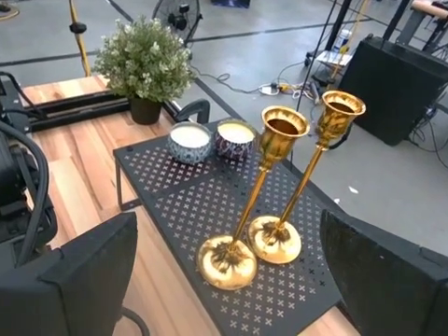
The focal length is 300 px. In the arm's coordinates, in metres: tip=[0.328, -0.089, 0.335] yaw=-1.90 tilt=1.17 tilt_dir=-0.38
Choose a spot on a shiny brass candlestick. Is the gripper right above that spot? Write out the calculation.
Shiny brass candlestick: at (227, 260)
Where the gripper would land: below the picture
Gap right in the picture: about 0.039 m
Gap up in the picture: about 0.101 m
Picture right, in the arm's axes = (cos(yaw), sin(yaw)) = (cos(-1.90), sin(-1.90)) = (-0.323, -0.946)
Picture up, in the arm's axes = (-sin(yaw), cos(yaw)) = (0.946, -0.323)
Move = gap right * picture right + gap up * picture up = 0.039 * (-0.323, -0.946) + 0.101 * (0.946, -0.323) = (0.083, -0.070) m
New position = tip + move = (0.328, -0.089) + (0.083, -0.070) = (0.411, -0.159) m
Distance to move = sqrt(0.083^2 + (-0.070)^2) = 0.109 m
Lined up (within 0.02 m)? 0.109 >= 0.02, so no
